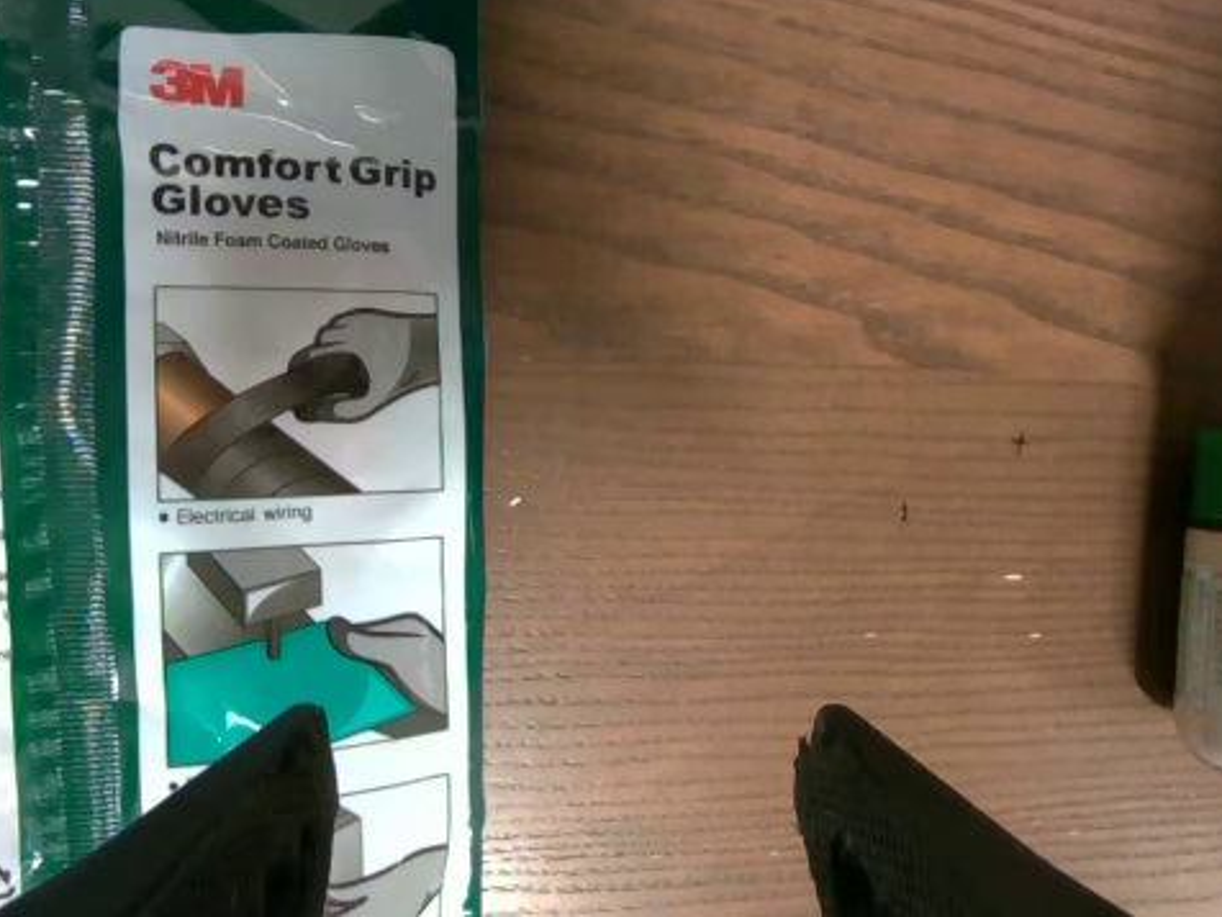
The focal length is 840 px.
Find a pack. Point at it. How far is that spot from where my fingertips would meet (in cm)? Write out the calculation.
Where the fingertips would meet: at (558, 750), depth ≈ 9.5 cm
Pack: at (237, 145), depth ≈ 15.1 cm
Ahead = object depth - fingertip depth = 15.1 - 9.5 = 5.6 cm
Right of the fingertips ≈ -5.9 cm
Down from the fingertips ≈ -9.0 cm
Straight-line distance = √(ahead² + right² + down²) = √(5.6² + (-5.9)² + (-9.0)²) = 12.1 cm
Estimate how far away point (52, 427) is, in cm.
14.3
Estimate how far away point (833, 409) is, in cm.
20.1
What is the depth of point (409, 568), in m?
0.162
